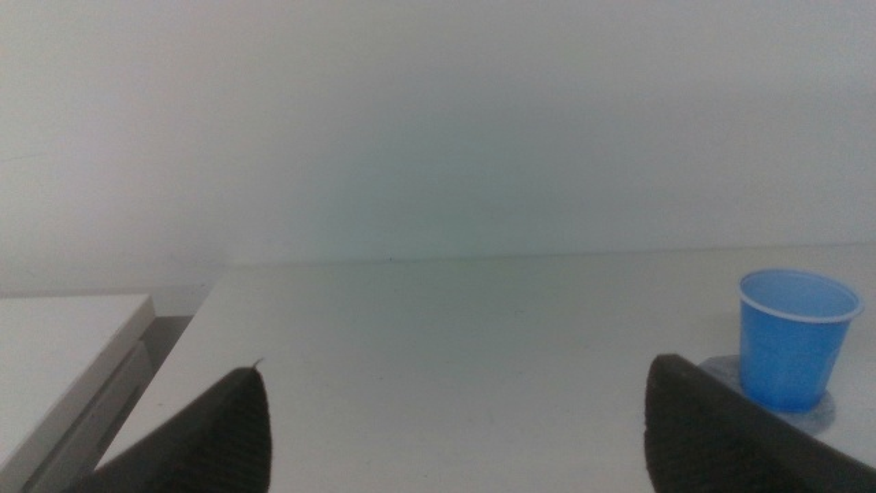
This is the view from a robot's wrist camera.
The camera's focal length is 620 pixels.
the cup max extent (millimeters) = 93
